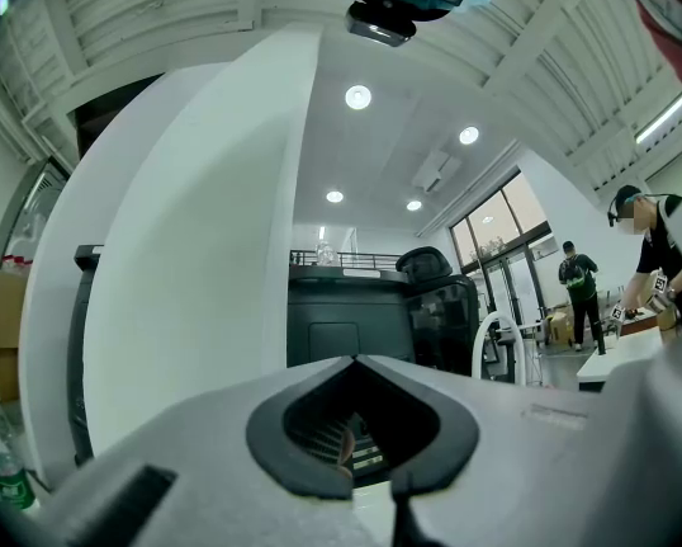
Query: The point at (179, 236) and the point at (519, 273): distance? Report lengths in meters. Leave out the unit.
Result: 6.29
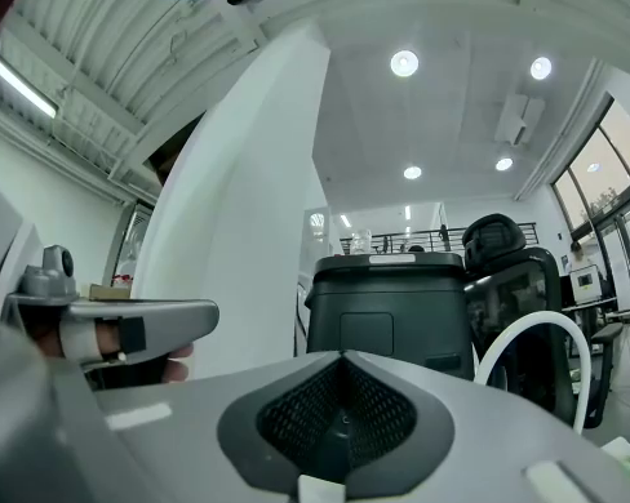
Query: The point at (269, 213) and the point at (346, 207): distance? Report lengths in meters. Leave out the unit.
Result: 6.59
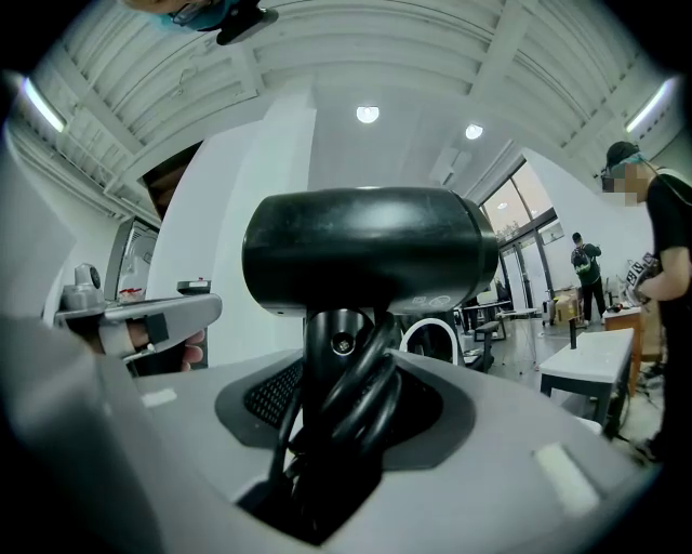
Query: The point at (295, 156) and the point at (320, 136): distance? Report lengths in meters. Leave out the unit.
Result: 4.50
